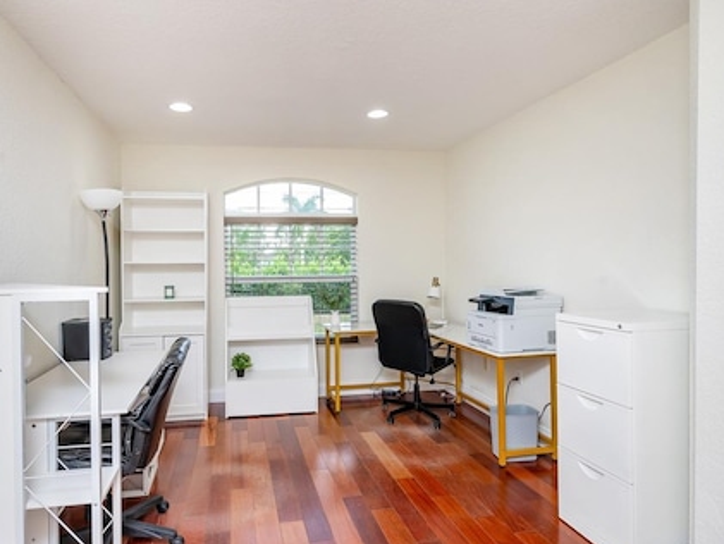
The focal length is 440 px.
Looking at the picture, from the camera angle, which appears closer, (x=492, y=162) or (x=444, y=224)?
(x=492, y=162)

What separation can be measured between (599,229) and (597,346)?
990mm

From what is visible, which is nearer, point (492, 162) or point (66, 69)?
point (66, 69)

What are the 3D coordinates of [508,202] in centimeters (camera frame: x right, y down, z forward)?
(116, -57, 380)

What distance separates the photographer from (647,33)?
8.01 ft

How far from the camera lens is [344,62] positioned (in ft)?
8.16

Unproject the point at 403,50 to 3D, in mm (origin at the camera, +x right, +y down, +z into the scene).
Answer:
(199, -1180, 2389)

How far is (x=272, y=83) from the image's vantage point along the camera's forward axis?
8.85 feet

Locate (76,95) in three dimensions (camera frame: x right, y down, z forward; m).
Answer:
(-1.90, -1.17, 2.66)

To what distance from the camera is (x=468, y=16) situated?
6.89 ft

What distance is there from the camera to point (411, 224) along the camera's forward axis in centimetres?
472

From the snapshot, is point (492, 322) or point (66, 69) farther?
point (492, 322)

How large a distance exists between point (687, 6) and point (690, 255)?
1.13m

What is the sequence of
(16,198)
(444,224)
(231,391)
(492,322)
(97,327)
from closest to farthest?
(97,327)
(16,198)
(492,322)
(231,391)
(444,224)

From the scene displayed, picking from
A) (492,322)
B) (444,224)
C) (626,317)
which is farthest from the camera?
(444,224)

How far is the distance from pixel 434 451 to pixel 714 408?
1.81 m

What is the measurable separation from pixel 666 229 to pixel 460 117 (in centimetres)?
171

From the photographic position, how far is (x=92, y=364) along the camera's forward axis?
138cm

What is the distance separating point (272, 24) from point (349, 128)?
1.72 metres

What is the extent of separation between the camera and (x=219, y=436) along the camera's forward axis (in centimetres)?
336

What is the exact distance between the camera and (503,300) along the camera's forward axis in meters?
3.21

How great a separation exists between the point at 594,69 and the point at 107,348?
3293 millimetres

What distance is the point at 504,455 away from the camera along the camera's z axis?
308 centimetres
